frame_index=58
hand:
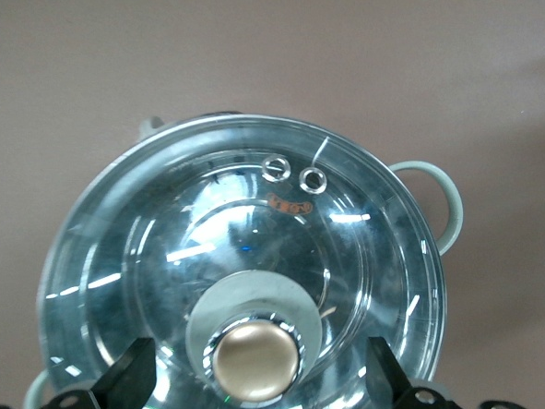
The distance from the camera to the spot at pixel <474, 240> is 36.9 centimeters.
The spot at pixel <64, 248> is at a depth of 21.0 centimeters.
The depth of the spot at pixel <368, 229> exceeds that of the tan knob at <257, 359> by 6.6 centimeters.
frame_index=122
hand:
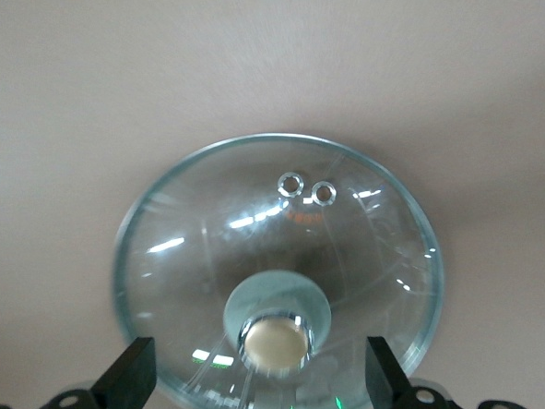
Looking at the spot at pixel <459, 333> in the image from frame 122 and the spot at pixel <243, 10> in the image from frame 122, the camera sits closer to the spot at pixel <243, 10> in the image from frame 122.
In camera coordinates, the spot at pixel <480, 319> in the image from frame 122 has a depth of 26.4 centimeters.
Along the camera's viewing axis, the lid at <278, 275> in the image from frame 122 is 23.5 centimeters out.
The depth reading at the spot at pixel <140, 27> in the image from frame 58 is 33.5 centimeters.
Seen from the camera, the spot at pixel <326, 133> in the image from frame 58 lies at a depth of 20.8 centimeters.
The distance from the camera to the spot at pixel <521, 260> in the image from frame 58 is 37.4 centimeters.
